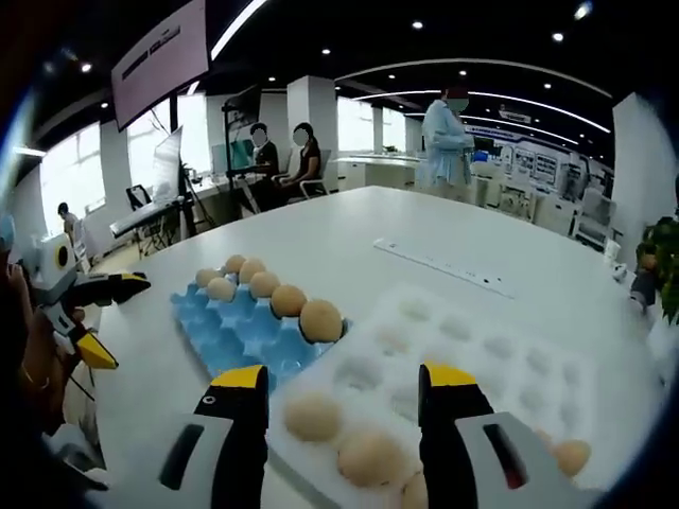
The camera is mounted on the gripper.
the spot at x=480, y=323 vs the spot at x=344, y=233 nearer ... The spot at x=480, y=323
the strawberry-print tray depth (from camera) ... Strawberry-print tray not visible
estimated depth of the white tray seen at x=477, y=339 ... 0.19 meters
the blue egg tray camera depth ... 0.21 meters
